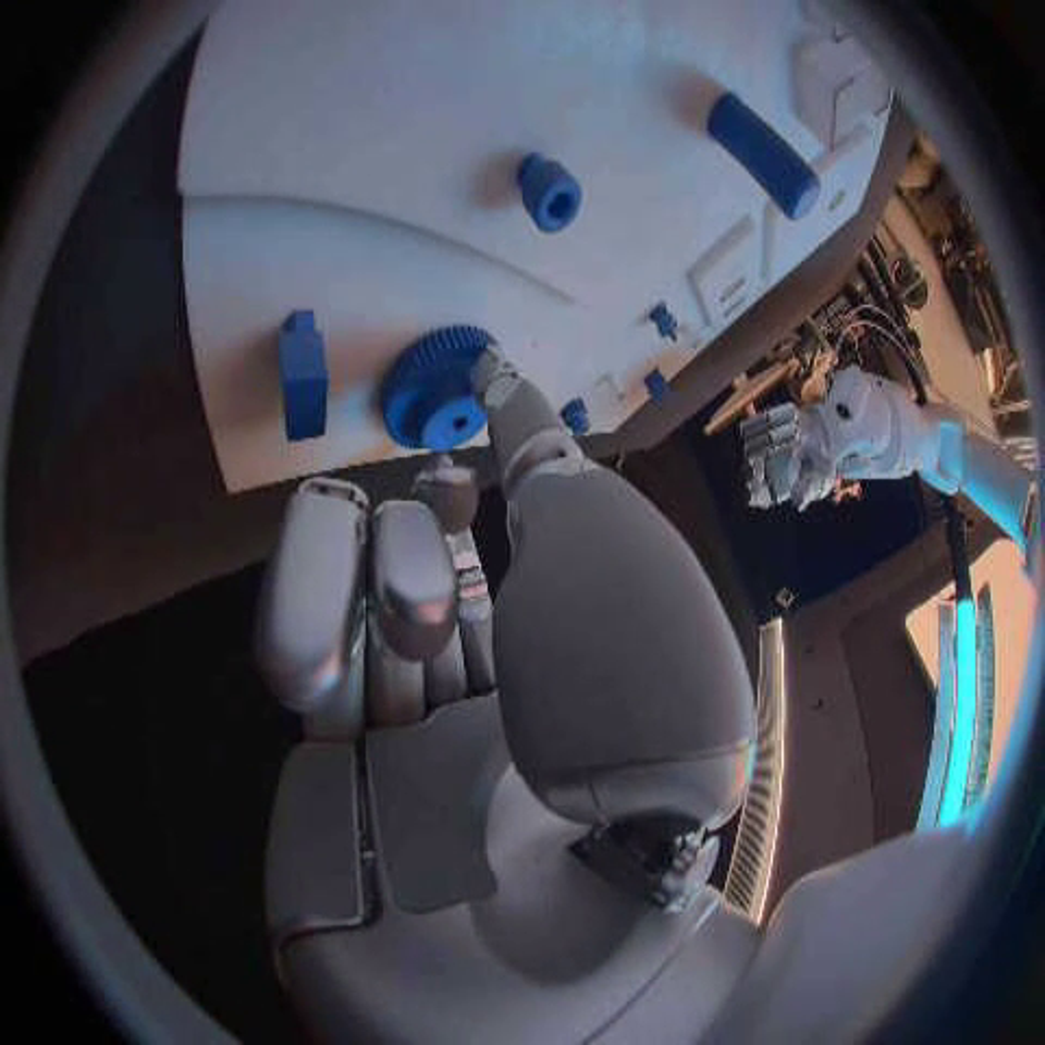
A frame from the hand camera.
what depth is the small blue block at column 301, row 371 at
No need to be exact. 6 cm
